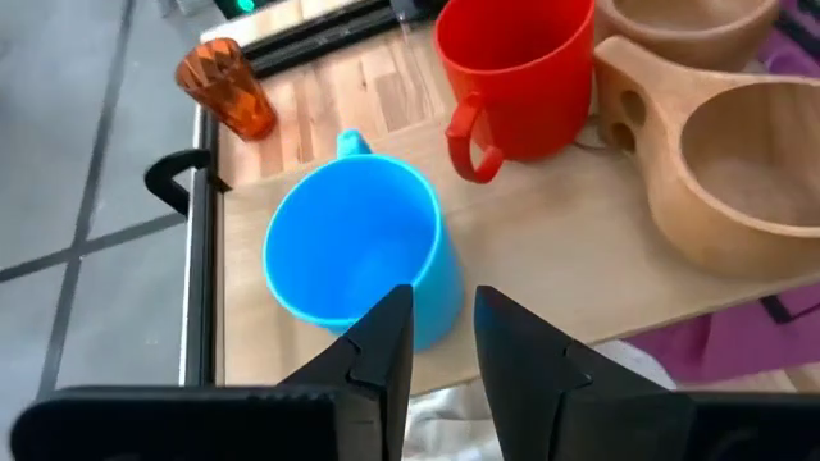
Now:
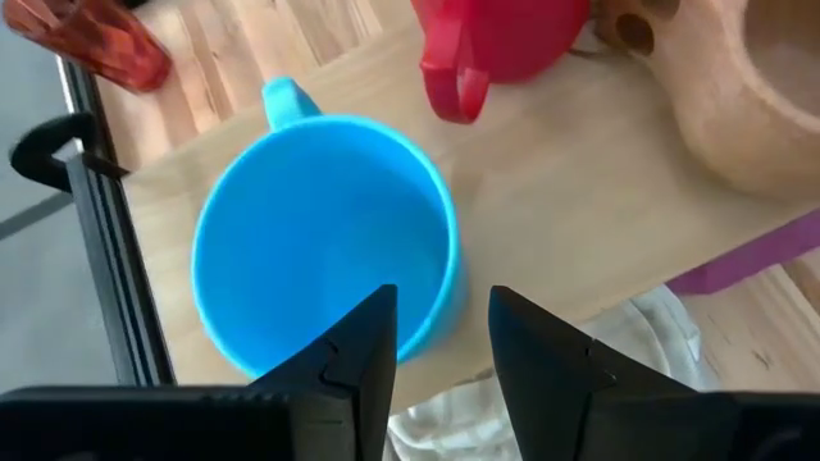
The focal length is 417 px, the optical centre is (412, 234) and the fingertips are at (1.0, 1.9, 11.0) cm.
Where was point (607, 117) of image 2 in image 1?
[598, 198]
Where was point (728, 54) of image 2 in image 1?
[668, 153]
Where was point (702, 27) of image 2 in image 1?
[655, 133]
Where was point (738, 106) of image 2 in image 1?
[674, 192]
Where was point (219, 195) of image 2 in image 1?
[288, 204]
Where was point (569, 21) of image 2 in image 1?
[569, 120]
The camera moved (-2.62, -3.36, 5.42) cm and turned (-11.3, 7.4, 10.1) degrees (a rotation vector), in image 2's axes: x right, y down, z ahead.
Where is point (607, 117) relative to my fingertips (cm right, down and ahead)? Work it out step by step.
Match in image 1: (598, 198)
Lens distortion: small
Corrected for the turn = (598, 198) rotated by (11.3, -7.4, -10.1) degrees = (527, 89)
Disparity in x = 527 − 607 = -80 px
Pixels from centre = 527 − 412 = 115 px
Depth = (focal length × move right − pixels from centre × move ahead) / disparity = (417 × (-2.62) − 115 × 5.42) / (-80) = (-1092.54 − 623.3) / (-80) = -1715.84 / (-80) = 21.4 cm
Right of the camera = (x − centre x) × depth / focal length = (607 − 412) × 21.4 / 417 = 10.0 cm
Down from the camera = (y − centre y) × depth / focal length = (117 − 234) × 21.4 / 417 = -6.0 cm
Offset = (right, down, depth) − fingertips = (10.0, -6.0, 21.4) − (1.0, 1.9, 11.0) = (9.0, -7.9, 10.4) cm
Would the fingertips close on that exact spot? no
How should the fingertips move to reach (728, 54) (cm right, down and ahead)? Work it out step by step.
Match in image 1: (668, 153)
Lens distortion: small
Corrected for the turn = (668, 153) rotated by (11.3, -7.4, -10.1) degrees = (589, 32)
Disparity in x = 589 − 728 = -139 px
Pixels from centre = 589 − 412 = 177 px
Depth = (focal length × move right − pixels from centre × move ahead) / disparity = (417 × (-2.62) − 177 × 5.42) / (-139) = (-1092.54 − 959.34) / (-139) = -2051.88 / (-139) = 14.8 cm
Right of the camera ≈ 11.4 cm
Down from the camera ≈ -6.5 cm
Offset = (right, down, depth) − fingertips = (11.4, -6.5, 14.8) − (1.0, 1.9, 11.0) = (10.4, -8.4, 3.8) cm
Would the fingertips close on that exact spot? no
